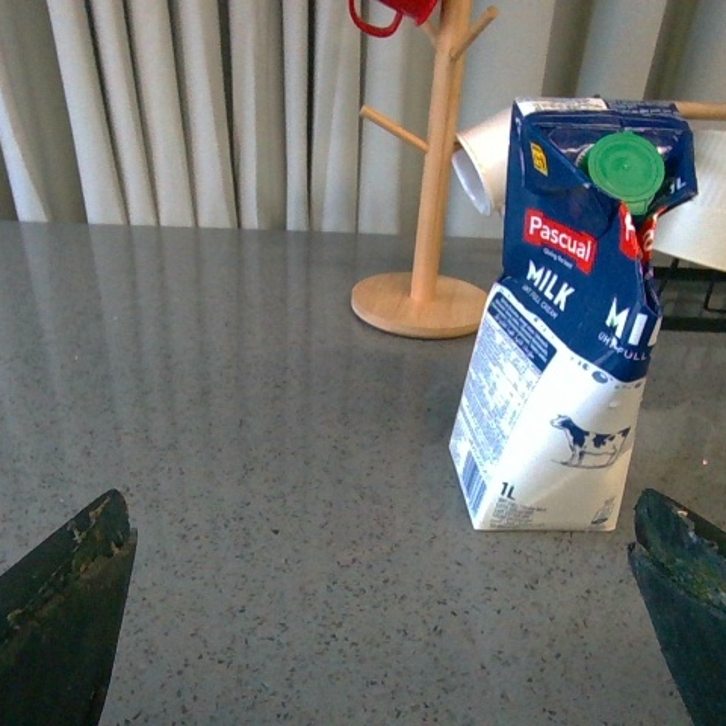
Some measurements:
i need the depth for the wooden mug tree seen at <439, 168>
A rough figure will do. Write numbers in words. forty-six centimetres
I'm aiming for the wooden mug tree seen at <439, 168>: left or right from here? right
